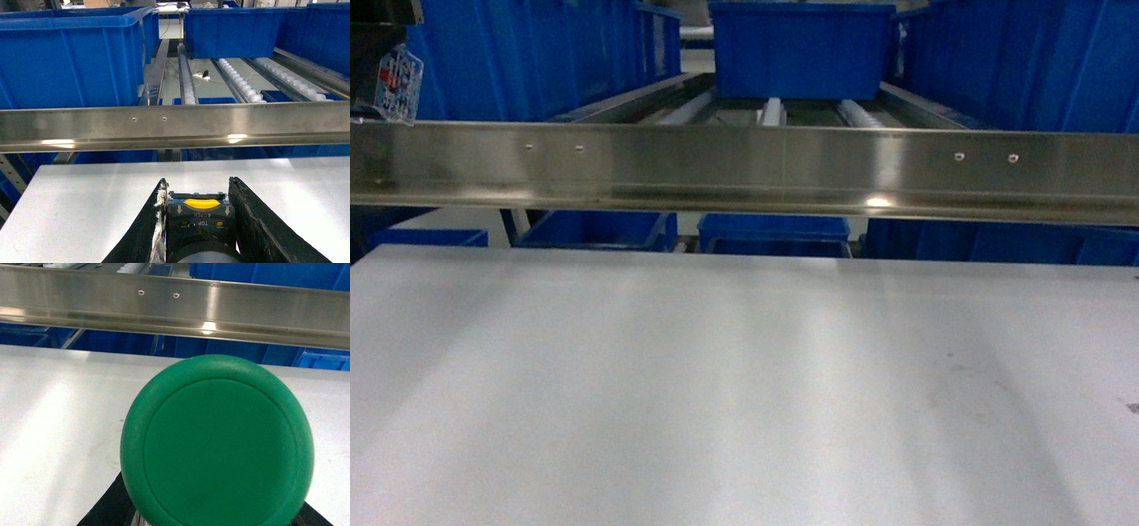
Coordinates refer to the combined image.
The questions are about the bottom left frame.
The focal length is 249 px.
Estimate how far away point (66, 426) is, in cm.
38.3
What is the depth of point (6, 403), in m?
0.409
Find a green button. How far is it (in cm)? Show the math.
Position in the image: (218, 442)
Edges: (120, 440), (313, 440)
Apparent span = 313 - 120 = 193 px
True span ≈ 5.0 cm
Depth = focal length * true span / apparent span = 249 * 5.0 / 193 = 6.5 cm
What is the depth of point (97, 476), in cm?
32.9
